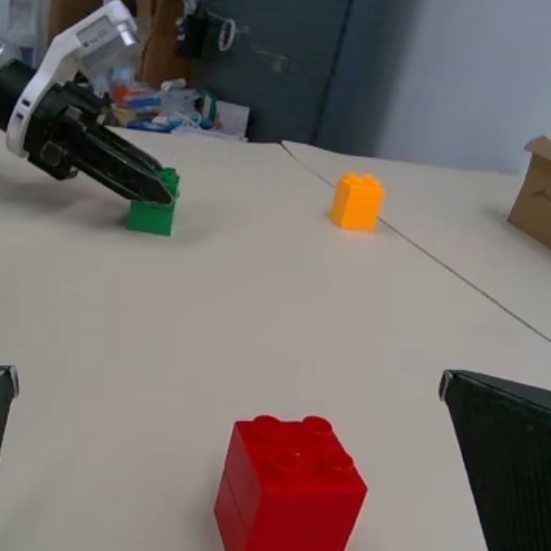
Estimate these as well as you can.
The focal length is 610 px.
From where the picture was taken, the green cube seen at <147, 217> is about 414 mm away.
The distance between the lens and the orange-yellow cube seen at <358, 205> is 507 mm.
Edge to edge, the orange-yellow cube seen at <358, 205> spans 37 mm.
Taking depth into account, the orange-yellow cube seen at <358, 205> and the green cube seen at <147, 217> are 193 mm apart.
